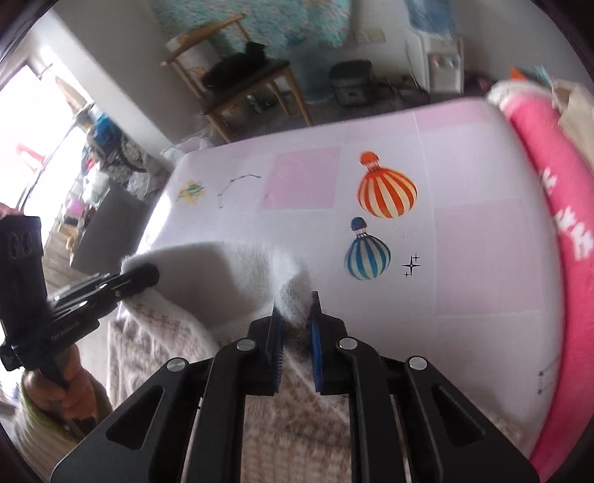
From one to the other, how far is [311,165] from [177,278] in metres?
0.196

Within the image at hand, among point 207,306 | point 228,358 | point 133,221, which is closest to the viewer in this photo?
point 228,358

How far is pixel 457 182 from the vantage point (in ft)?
0.555

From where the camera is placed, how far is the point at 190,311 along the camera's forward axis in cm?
16.3

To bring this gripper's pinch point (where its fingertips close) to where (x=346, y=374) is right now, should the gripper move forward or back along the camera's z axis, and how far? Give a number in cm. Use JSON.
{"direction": "back", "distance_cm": 6.3}

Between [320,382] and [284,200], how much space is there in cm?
21.6

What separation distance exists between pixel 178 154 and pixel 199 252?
1251 millimetres

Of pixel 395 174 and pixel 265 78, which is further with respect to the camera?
pixel 265 78

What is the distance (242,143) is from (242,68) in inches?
27.07

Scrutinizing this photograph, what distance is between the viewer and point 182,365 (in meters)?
0.064

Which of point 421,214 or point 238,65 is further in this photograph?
point 238,65

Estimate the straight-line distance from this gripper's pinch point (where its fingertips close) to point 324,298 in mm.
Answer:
67

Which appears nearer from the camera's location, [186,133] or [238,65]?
[238,65]

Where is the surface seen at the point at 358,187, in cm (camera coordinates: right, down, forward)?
(6.6, -6.0, 22.6)

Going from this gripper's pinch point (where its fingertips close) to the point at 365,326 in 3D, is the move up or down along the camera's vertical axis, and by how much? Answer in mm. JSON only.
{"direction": "down", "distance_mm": 27}

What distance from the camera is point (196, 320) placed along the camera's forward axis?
0.527ft

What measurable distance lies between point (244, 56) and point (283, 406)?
43.14 inches

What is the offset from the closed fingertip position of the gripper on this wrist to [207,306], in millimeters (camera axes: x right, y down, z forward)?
(-68, 10, 34)

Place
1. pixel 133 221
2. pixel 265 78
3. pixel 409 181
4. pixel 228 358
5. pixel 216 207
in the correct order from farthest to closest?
pixel 133 221 → pixel 265 78 → pixel 216 207 → pixel 409 181 → pixel 228 358

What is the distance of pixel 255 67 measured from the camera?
2.428 feet

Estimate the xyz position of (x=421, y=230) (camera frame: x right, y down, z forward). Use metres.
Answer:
(0.110, -0.013, 0.177)

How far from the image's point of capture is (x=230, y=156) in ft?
1.118

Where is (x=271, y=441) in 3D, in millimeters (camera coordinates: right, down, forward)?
(-17, 141, 120)

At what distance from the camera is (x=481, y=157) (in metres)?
0.157

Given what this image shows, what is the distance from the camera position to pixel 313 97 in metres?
1.136

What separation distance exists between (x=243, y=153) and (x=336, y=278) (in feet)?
0.821

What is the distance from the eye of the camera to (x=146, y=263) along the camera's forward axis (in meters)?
0.155
